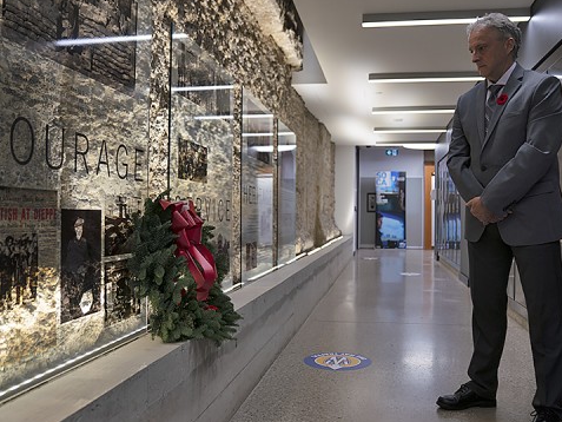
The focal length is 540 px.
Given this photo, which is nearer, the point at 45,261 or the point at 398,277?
the point at 45,261

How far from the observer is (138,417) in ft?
5.32

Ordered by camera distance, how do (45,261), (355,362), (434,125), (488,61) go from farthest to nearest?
(434,125) → (355,362) → (488,61) → (45,261)

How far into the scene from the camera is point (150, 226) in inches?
81.5

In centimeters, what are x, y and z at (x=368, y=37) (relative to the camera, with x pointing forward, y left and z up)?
(564, -89, 178)

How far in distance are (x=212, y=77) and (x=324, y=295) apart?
13.8 feet

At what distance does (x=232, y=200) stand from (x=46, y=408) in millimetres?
2418

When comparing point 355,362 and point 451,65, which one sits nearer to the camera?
point 355,362

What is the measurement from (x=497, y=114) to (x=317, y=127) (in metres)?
7.96

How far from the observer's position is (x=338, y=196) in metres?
14.3

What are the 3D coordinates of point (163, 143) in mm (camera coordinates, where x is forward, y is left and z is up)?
(2508, 546, 314)

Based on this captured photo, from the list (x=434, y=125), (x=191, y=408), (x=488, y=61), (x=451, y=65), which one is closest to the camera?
(x=191, y=408)

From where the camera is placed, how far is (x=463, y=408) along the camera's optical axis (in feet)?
8.75

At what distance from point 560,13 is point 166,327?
11.7 ft

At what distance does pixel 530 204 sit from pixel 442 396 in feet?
3.50

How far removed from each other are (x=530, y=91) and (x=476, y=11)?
9.60 ft

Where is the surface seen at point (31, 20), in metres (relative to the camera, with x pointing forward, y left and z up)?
(1.56, 0.72, 0.55)

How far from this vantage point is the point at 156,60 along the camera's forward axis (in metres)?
2.45

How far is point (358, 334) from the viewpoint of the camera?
453 cm

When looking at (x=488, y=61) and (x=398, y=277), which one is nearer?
(x=488, y=61)

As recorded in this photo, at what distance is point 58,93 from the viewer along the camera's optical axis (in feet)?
5.54

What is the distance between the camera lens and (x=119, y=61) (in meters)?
2.06
